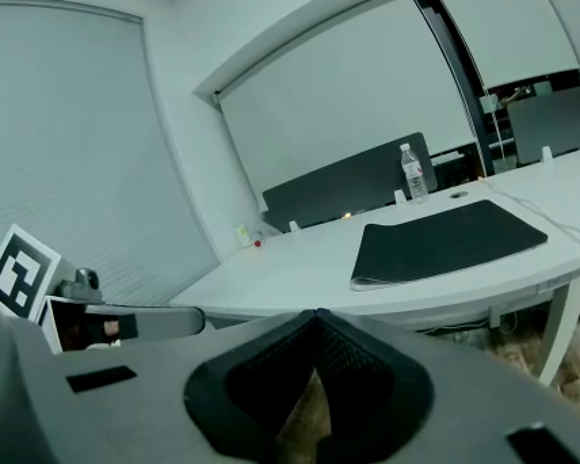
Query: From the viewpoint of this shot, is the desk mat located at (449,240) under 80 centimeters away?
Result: yes
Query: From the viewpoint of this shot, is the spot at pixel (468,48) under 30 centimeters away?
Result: no
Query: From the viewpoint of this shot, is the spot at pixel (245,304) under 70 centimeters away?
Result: yes
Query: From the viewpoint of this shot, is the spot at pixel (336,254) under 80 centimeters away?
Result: yes
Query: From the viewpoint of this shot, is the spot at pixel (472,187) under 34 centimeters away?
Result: no
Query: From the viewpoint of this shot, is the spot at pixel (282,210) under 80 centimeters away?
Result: no
